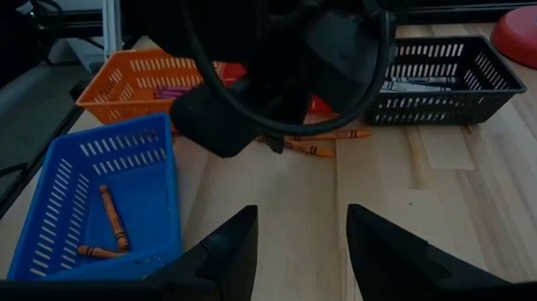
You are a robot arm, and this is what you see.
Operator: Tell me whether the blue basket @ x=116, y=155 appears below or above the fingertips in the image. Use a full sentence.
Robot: In the image, the blue basket @ x=116, y=155 is above the fingertips.
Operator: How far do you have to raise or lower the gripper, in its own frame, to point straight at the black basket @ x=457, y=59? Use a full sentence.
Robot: For the arm to point straight at the black basket @ x=457, y=59, its up/down shift in the gripper's own frame is 4.5 centimeters up.
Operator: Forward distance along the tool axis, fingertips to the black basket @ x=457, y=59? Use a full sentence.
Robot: Ignoring sideways offset, the black basket @ x=457, y=59 is ahead of the fingertips along the gripper's pointing direction by 30.1 centimeters.
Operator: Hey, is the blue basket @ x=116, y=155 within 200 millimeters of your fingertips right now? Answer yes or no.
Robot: no
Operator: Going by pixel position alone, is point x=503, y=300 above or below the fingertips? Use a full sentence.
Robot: Point x=503, y=300 appears below the fingertips in the photo.
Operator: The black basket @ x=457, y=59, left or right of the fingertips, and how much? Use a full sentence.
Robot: The arm's lateral step to align the jaws with the black basket @ x=457, y=59 is 21.4 centimeters right.
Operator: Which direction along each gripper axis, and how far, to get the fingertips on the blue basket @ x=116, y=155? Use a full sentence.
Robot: Using the gripper's own axes, the move from the fingertips to the blue basket @ x=116, y=155 is 17.5 centimeters left, 4.8 centimeters down and 20.6 centimeters forward.
